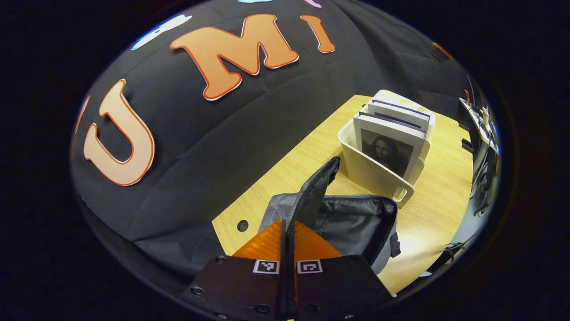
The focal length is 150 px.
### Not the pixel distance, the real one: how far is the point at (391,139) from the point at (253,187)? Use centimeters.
55.5

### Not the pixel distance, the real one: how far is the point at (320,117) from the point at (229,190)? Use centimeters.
58.6

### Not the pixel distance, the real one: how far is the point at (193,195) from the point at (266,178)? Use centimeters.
32.3

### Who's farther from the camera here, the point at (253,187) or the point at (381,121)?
point at (253,187)

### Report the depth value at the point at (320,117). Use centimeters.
67.5

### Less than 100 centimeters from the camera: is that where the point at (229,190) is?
yep

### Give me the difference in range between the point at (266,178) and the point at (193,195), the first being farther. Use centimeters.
17.4

